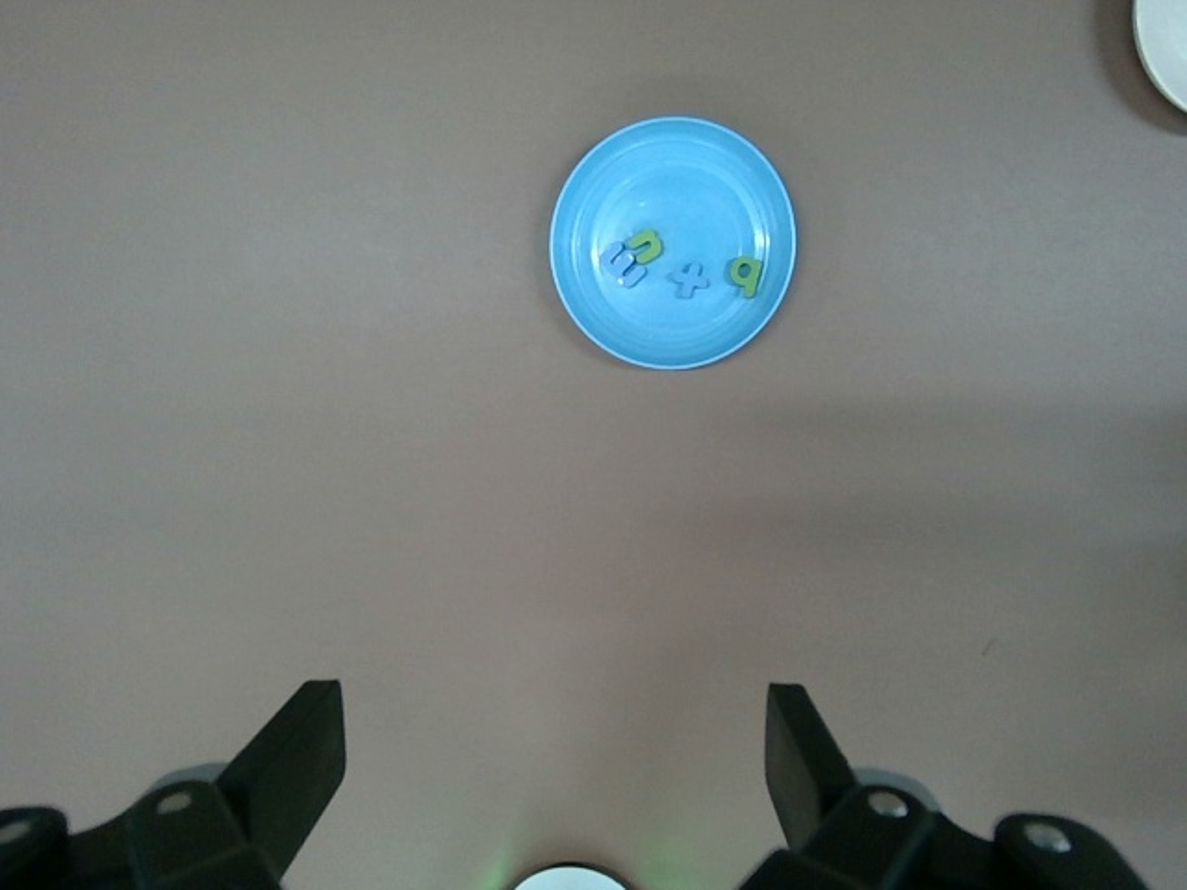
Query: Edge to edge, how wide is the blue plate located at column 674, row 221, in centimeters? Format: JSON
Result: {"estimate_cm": 19.8}
